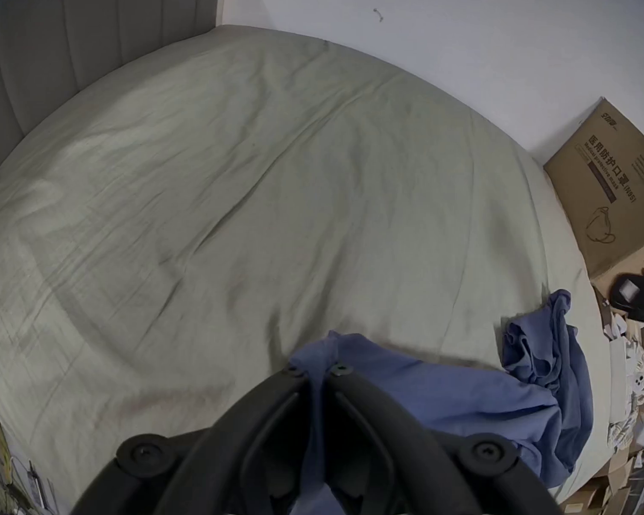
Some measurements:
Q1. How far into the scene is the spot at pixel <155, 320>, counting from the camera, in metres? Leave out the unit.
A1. 0.156

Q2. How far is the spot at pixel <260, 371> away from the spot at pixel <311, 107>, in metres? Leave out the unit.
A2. 0.374

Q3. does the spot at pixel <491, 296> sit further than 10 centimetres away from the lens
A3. Yes

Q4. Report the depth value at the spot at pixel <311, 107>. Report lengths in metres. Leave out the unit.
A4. 0.344

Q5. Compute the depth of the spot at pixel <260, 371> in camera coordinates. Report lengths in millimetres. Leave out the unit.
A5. 163

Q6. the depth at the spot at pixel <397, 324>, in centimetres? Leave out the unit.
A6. 21.1

